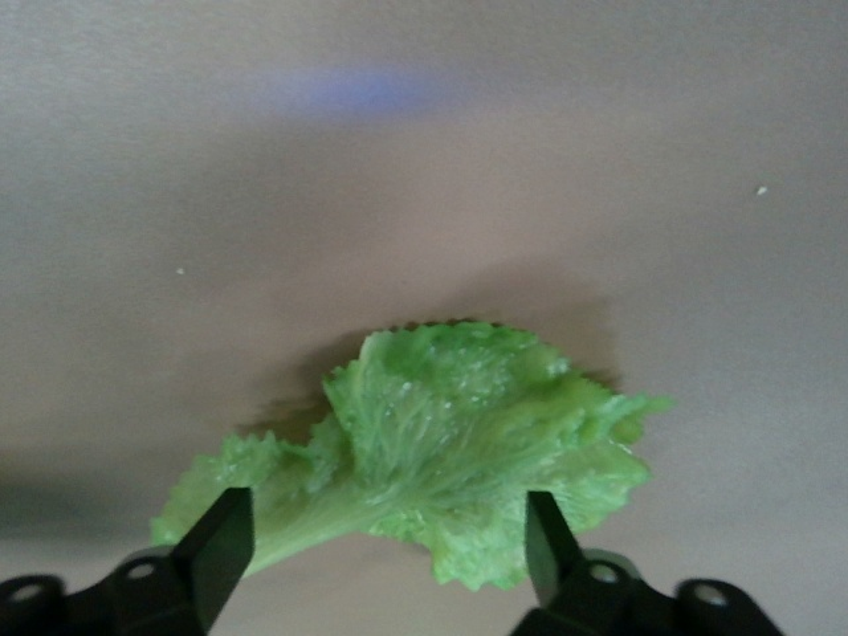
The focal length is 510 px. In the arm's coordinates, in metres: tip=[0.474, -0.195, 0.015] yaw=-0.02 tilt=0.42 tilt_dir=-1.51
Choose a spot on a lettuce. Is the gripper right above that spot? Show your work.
Lettuce: pixel (457, 418)
Where the gripper would land: (393, 506)
Error right in the image ≈ 0.020 m
Error up in the image ≈ 0.028 m
Image right, in the arm's axes = (cos(yaw), sin(yaw)) = (cos(-0.02), sin(-0.02)) = (1.000, -0.020)
Image up, in the arm's axes = (-sin(yaw), cos(yaw)) = (0.020, 1.000)
Move = error right * image right + error up * image up = 0.020 * (1.000, -0.020) + 0.028 * (0.020, 1.000) = (0.021, 0.028) m
Target = tip + move = (0.474, -0.195) + (0.021, 0.028) = (0.495, -0.167) m
Distance to move = sqrt(0.021^2 + 0.028^2) = 0.035 m
Lined up (within 0.02 m)? 0.035 >= 0.02, so no
